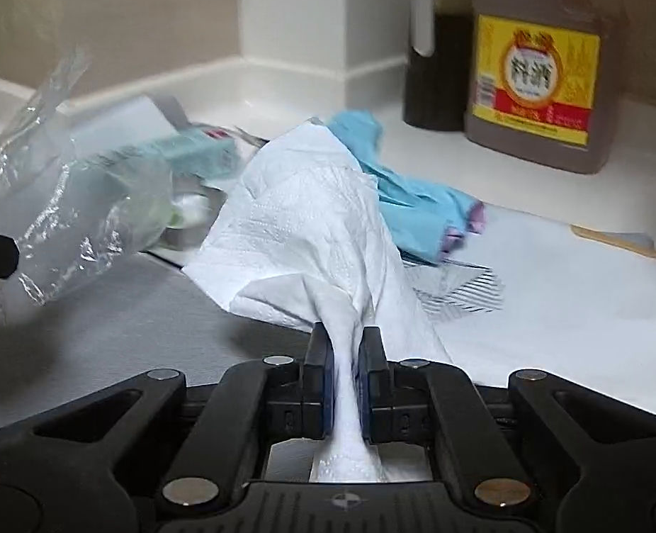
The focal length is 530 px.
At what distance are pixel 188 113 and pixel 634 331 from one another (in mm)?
466

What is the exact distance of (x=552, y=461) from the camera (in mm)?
68

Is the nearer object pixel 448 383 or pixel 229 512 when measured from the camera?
pixel 229 512

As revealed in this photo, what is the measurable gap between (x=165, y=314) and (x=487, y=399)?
203 millimetres

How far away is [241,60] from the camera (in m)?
0.572

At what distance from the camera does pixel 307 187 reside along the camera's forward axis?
0.174 meters

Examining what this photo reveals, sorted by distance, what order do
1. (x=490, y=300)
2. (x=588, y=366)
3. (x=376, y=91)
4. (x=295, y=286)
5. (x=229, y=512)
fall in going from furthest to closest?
(x=376, y=91) > (x=490, y=300) > (x=588, y=366) > (x=295, y=286) > (x=229, y=512)

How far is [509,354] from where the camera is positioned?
222 millimetres

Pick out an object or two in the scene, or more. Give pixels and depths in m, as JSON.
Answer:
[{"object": "white paper towel", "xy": [311, 229], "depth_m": 0.165}]

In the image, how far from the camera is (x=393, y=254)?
0.163 meters

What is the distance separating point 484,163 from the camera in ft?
1.502

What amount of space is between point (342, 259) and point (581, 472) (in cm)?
10.6

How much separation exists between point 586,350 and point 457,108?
0.351 m

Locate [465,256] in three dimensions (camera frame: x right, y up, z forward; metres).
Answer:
(0.076, 0.005, 0.286)

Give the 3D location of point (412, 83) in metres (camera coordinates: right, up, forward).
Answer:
(0.087, 0.187, 0.517)

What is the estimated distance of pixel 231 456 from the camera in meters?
0.068

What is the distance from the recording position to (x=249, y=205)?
0.587 ft

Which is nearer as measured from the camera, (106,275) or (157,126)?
(106,275)
